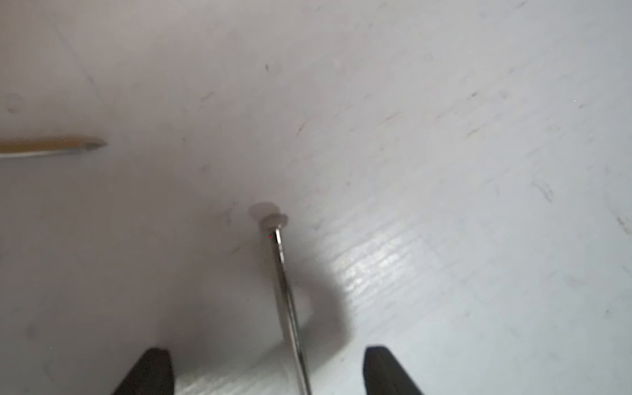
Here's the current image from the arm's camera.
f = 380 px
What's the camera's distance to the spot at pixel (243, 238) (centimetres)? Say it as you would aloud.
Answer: Nine centimetres
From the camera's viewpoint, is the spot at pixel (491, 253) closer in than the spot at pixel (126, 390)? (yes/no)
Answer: No
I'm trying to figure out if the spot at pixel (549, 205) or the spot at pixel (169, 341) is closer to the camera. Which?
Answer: The spot at pixel (169, 341)
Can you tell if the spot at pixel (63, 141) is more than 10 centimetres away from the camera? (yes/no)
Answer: No
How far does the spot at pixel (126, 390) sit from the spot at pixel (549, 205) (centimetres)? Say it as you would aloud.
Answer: Twelve centimetres
